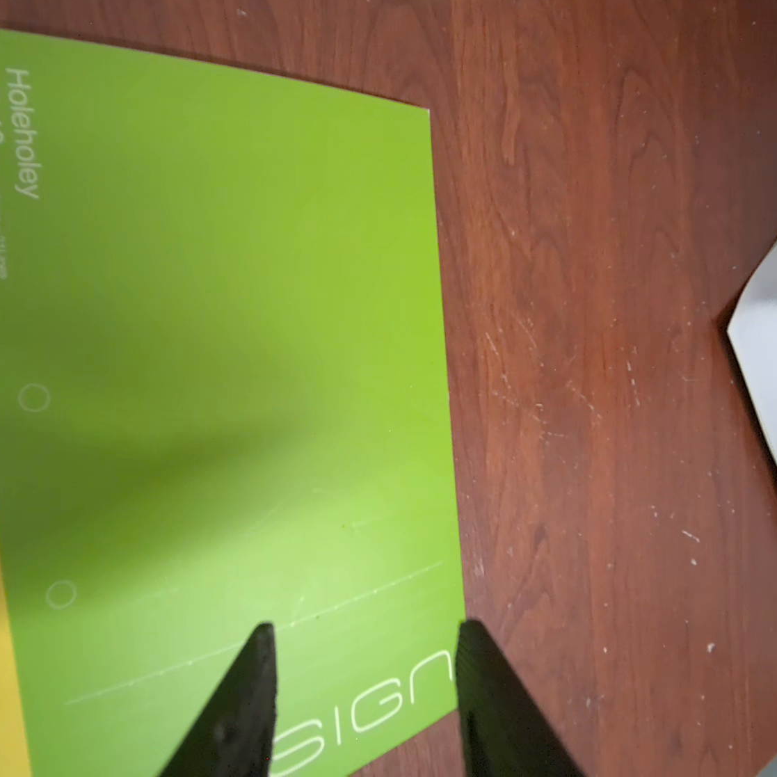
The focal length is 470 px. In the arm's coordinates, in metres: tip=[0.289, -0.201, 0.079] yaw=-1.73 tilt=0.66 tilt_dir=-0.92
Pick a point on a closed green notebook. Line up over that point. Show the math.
Closed green notebook: pixel (186, 340)
Where the gripper would land: (281, 534)
Gap right in the image ~ -0.029 m
Gap up in the image ~ 0.058 m
Image right, in the arm's axes = (cos(yaw), sin(yaw)) = (cos(-1.73), sin(-1.73)) = (-0.159, -0.987)
Image up, in the arm's axes = (-sin(yaw), cos(yaw)) = (0.987, -0.159)
Move = gap right * image right + gap up * image up = -0.029 * (-0.159, -0.987) + 0.058 * (0.987, -0.159) = (0.062, 0.019) m
Goal = tip + move = (0.289, -0.201) + (0.062, 0.019) = (0.351, -0.182) m
Length of the move = sqrt(0.062**2 + 0.019**2) = 0.065 m
Lined up already (within 0.02 m)? 0.065 >= 0.02, so no
